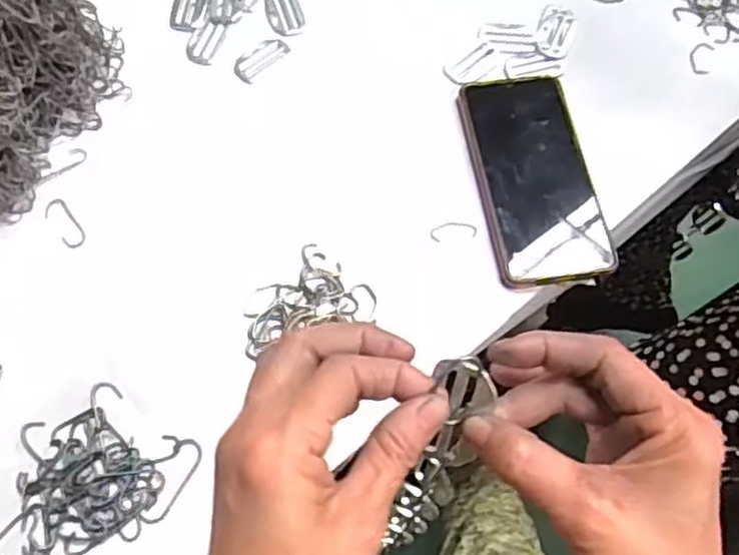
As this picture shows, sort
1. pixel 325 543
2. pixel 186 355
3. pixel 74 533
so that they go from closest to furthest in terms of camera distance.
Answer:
1. pixel 325 543
2. pixel 74 533
3. pixel 186 355

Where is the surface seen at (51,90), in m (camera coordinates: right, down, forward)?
(-0.228, -0.134, 0.518)

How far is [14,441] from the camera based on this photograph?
43.7 cm

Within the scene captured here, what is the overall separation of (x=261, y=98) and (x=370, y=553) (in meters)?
0.397

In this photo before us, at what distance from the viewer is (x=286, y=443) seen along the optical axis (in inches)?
9.21

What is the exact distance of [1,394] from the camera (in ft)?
1.480

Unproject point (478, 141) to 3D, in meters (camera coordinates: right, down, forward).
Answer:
(0.079, -0.099, 0.528)

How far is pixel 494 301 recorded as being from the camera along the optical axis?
1.590ft

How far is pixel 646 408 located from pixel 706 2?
0.485m

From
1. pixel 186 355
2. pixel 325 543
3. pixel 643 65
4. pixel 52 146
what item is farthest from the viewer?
pixel 643 65

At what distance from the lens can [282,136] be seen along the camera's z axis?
0.541 meters

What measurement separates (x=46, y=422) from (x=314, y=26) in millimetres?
357

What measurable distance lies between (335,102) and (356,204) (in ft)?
0.301

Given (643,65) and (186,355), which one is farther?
(643,65)

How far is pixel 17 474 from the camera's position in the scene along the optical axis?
1.405ft

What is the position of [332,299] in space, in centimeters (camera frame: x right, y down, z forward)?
(-2.4, 1.4, 48.1)

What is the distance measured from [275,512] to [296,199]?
316 mm

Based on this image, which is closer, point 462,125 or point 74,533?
point 74,533

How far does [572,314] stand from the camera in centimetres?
118.4

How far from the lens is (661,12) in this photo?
1.975 feet

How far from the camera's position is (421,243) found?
50.3cm

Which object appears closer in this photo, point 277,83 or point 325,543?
point 325,543

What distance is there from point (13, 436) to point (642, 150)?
470 mm
